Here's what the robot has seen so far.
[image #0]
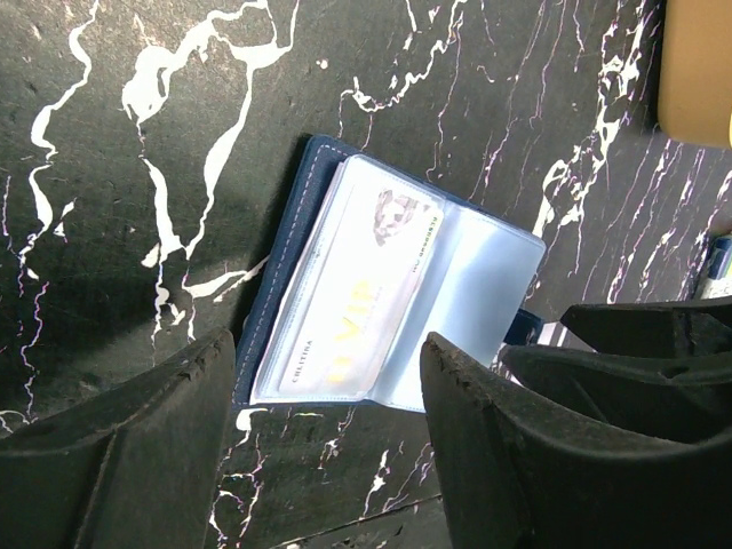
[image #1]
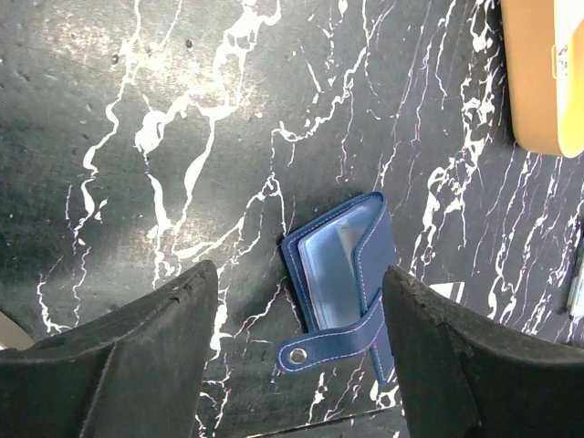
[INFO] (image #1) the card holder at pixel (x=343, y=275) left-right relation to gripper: right
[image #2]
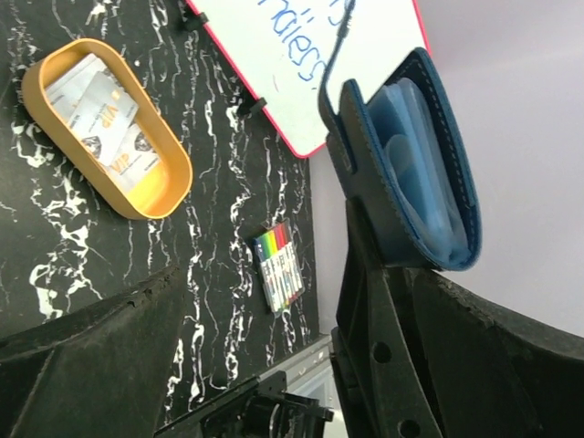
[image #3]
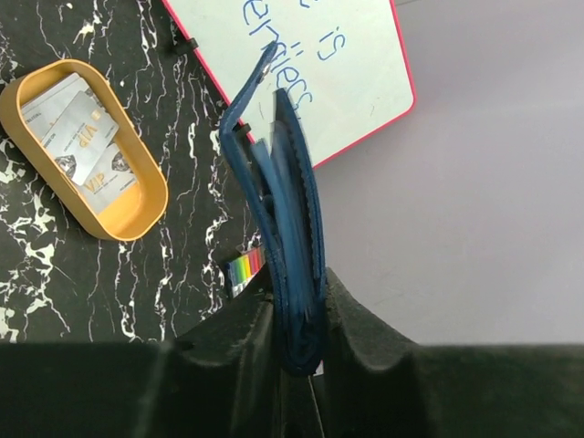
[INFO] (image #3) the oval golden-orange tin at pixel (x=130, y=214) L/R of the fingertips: left
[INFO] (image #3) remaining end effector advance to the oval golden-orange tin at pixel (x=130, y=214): 22.8 centimeters
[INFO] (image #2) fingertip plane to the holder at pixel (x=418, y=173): 1.4 centimeters
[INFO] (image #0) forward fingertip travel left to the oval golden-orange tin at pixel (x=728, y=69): 16.9 centimeters
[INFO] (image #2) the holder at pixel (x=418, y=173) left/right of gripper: right
